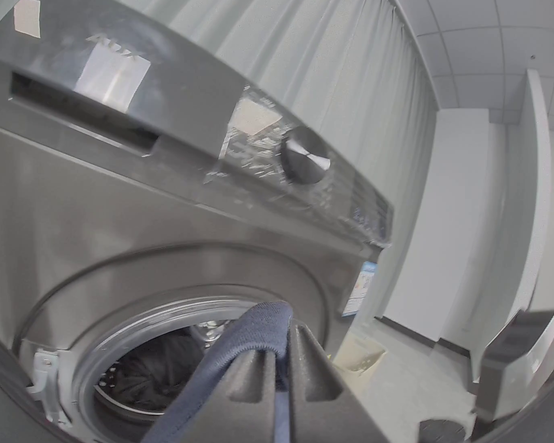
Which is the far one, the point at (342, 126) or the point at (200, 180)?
the point at (342, 126)
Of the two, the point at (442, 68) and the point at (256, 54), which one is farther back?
the point at (442, 68)
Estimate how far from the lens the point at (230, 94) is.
15.6 centimetres
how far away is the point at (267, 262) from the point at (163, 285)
11.0 centimetres
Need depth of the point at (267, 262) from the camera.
23.2 centimetres
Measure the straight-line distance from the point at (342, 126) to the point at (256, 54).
57.8 centimetres
